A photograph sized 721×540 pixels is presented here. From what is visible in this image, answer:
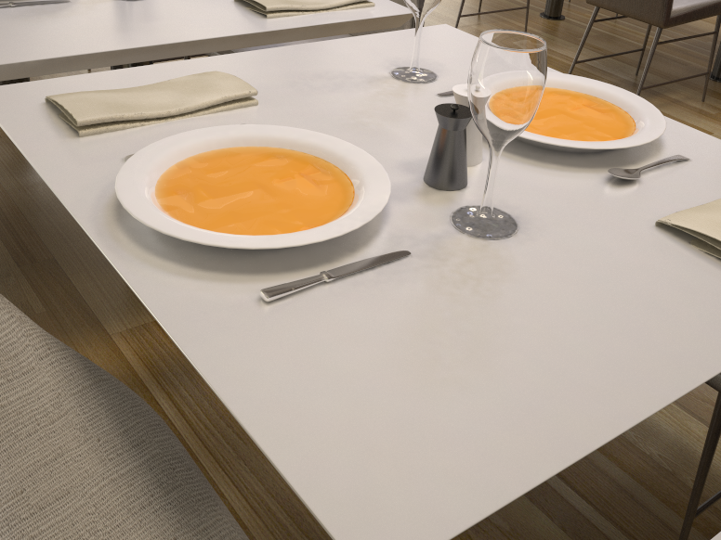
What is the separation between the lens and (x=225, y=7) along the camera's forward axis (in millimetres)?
1696

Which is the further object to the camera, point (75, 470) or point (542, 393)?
point (75, 470)

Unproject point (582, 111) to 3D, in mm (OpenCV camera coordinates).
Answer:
(352, -251, 1278)

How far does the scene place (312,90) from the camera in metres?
1.33

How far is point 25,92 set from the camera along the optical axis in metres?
1.24

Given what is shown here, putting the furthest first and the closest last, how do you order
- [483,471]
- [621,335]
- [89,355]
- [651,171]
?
[89,355] > [651,171] > [621,335] > [483,471]

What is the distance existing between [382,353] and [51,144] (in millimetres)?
590

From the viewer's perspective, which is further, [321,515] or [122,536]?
[122,536]

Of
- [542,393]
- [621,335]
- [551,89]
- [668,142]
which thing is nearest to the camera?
[542,393]

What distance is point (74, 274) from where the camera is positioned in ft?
7.17

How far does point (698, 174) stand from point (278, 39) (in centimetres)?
87

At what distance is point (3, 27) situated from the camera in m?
1.49

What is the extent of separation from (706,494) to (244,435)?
0.94 m

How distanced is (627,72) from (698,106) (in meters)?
0.45

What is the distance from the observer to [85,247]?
2295 mm

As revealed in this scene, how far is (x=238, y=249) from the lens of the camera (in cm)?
91

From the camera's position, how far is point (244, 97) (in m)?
1.26

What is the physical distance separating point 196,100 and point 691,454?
127 centimetres

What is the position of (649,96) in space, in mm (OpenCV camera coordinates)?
(1318, -787, 3647)

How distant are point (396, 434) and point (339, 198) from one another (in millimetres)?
373

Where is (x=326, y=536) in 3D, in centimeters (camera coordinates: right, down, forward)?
(-6, 48, 154)

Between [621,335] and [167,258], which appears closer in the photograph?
[621,335]

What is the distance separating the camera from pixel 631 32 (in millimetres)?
4536
